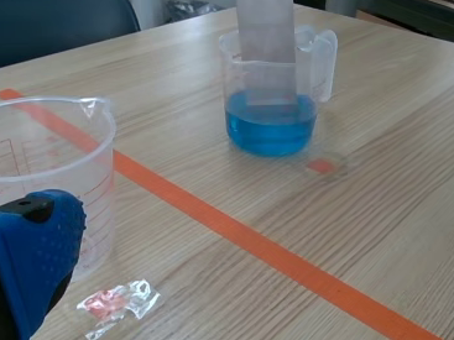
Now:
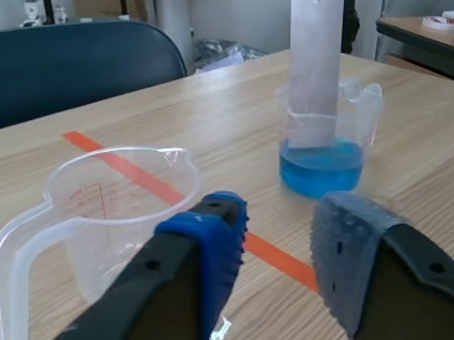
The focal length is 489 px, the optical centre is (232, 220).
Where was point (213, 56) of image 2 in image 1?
[183, 16]
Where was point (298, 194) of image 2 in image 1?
[247, 152]
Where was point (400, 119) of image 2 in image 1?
[362, 73]
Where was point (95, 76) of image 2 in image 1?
[39, 30]
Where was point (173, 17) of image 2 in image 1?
out of view
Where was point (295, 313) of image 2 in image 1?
[230, 279]
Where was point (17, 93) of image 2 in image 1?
out of view
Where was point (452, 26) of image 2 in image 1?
out of view
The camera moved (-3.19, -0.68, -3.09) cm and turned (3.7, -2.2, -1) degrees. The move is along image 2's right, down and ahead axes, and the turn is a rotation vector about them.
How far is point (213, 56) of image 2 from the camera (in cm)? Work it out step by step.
Same point in image 1: (183, 16)
Lens distortion: small
Corrected for the turn = (183, 16) rotated by (-3.7, 2.2, 1) degrees = (206, 52)
Shift in x = 206 - 213 = -7 px, too small to triangulate
Estimated depth ≈ 246.4 cm
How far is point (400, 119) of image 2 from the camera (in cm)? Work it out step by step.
Same point in image 1: (362, 73)
Lens distortion: small
Corrected for the turn = (362, 73) rotated by (-3.7, 2.2, 1) degrees = (382, 108)
Shift in x = 382 - 400 = -18 px
Pixels from centre = 382 - 232 = 150 px
Depth = (focal length × move right - pixels from centre × move ahead) / shift = (489 × (-3.19) - 150 × (-3.09)) / (-18) = (-1559.91 - (-463.5)) / (-18) = -1096.41 / (-18) = 60.9 cm
